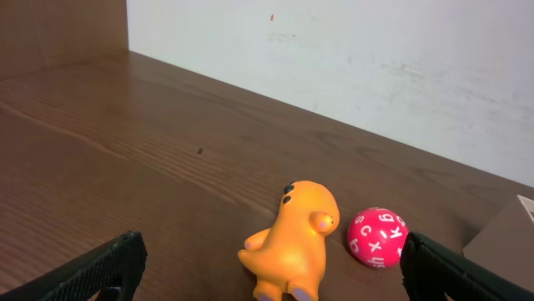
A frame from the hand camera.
What would it take, sideways and vertically, for the arm to point at the orange toy? Answer: Just 1 inch right and 4 inches down.
What forward distance along the gripper's pointing direction separates the fingertips from the orange toy? Answer: About 4 inches.
Is the ball to the gripper's left or to its right? Answer: Right!
Along the approach axis, how far is the ball ahead of the jaws? Answer: Close to 6 inches.
